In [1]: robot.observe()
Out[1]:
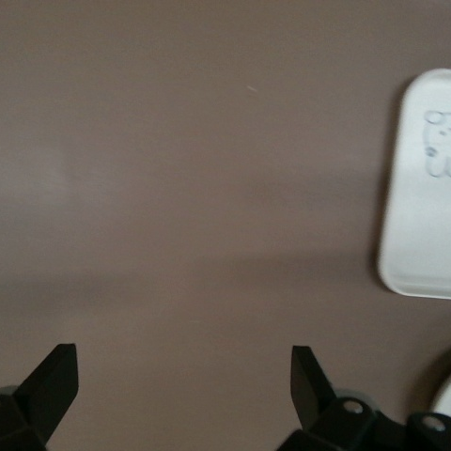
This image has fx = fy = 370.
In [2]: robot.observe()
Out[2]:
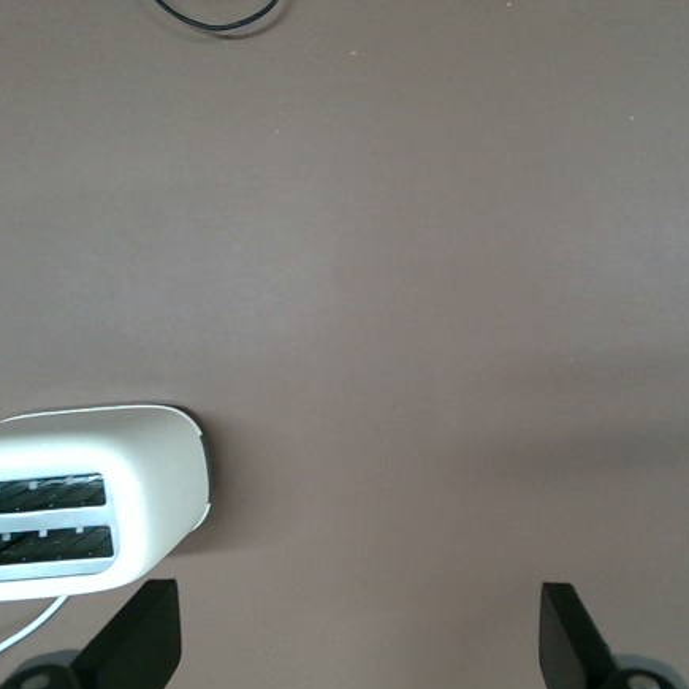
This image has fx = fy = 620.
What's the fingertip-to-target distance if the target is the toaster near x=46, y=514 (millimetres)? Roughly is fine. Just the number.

444

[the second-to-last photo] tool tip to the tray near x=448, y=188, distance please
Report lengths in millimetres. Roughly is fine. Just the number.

329

